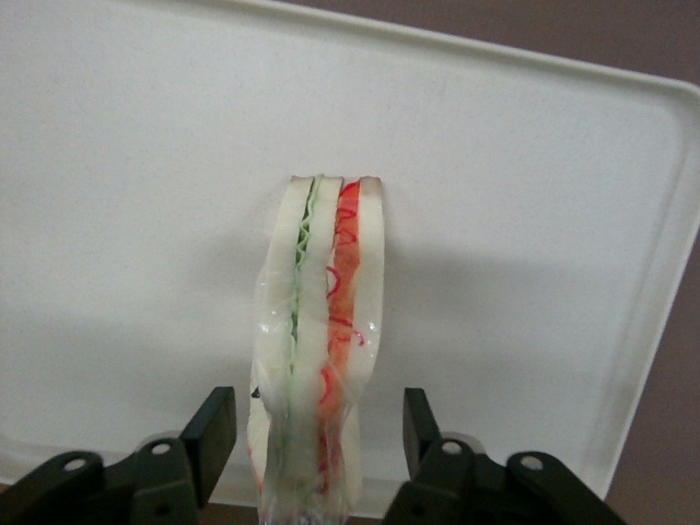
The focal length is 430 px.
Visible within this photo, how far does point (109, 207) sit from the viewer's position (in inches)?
8.36

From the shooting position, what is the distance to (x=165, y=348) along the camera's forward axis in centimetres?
23.1

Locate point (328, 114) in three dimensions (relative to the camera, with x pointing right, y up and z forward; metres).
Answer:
(-0.012, 0.076, 0.208)

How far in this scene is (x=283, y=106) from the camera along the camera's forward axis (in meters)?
0.206

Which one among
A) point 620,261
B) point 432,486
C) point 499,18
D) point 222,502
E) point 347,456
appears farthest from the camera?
point 222,502

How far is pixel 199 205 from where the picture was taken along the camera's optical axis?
214mm

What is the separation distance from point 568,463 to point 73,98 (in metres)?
0.340

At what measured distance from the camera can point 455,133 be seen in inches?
8.38

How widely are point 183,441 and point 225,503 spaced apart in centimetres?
16.9

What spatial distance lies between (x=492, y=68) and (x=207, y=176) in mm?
151

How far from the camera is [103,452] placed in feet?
0.795

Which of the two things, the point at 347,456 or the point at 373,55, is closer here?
the point at 347,456

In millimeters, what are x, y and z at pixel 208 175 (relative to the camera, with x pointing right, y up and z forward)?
(-72, 46, 211)

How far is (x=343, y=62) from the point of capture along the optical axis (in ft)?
0.666

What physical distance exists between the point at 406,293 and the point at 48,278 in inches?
7.39

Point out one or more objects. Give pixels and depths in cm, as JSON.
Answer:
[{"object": "tray", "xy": [132, 164], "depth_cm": 20.8}, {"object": "sandwich", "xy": [318, 329], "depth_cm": 15.5}]

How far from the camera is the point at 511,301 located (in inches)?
9.25
